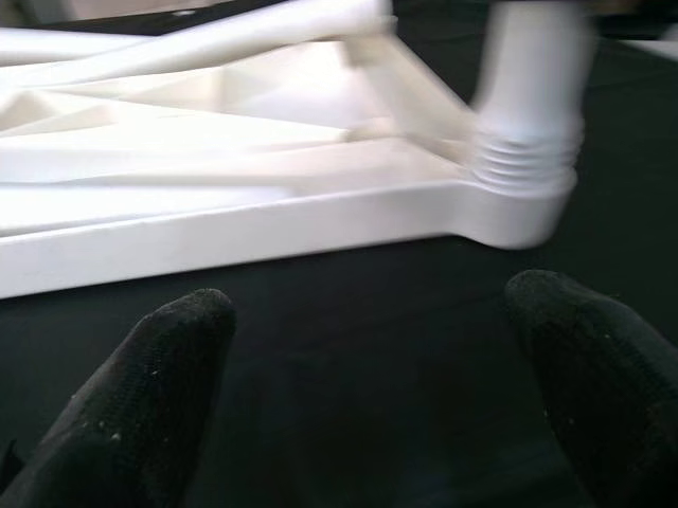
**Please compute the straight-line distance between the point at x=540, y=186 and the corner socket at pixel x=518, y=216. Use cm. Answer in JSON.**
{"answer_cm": 1.6}

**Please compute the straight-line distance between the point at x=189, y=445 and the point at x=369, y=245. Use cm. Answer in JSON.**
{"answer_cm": 16.1}

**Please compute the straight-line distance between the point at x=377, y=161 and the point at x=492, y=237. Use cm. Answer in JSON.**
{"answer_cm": 7.0}

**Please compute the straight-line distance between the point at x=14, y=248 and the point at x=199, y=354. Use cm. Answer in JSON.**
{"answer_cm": 15.8}

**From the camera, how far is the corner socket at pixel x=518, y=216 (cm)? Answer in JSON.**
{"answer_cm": 19.4}

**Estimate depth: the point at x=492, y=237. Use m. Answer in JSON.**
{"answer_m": 0.204}

